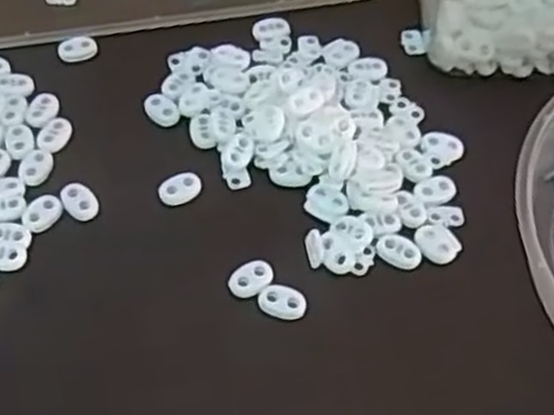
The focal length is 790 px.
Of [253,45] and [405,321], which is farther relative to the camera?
[253,45]

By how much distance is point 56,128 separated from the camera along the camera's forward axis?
42.4cm

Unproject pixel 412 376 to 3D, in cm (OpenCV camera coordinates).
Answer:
(6.6, 8.3, 38.9)

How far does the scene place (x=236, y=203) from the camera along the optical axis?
16.33 inches

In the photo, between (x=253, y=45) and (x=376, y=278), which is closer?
(x=376, y=278)

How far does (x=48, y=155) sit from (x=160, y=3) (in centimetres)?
13.2

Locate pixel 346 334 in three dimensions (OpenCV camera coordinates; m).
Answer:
(0.034, 0.063, 0.391)

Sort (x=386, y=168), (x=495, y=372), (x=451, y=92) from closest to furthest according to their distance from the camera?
(x=495, y=372), (x=386, y=168), (x=451, y=92)

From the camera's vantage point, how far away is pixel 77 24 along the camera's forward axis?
1.546 feet

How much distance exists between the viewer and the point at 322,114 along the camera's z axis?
433mm

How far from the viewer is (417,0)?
507 mm

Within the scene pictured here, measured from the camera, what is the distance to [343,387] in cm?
38.9

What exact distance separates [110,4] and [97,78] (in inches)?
2.41

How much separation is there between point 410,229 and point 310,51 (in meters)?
0.133

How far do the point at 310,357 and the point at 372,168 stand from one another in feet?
0.338

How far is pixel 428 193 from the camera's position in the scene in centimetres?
42.0

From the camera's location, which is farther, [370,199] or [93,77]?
[93,77]

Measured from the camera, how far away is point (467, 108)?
1.515ft

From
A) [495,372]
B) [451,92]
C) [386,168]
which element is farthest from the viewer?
[451,92]

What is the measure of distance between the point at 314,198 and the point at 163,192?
7.9cm

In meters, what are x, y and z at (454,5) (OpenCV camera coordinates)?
(0.101, -0.116, 0.469)

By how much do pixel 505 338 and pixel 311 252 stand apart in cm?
10.0

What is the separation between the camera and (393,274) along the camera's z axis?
0.396m
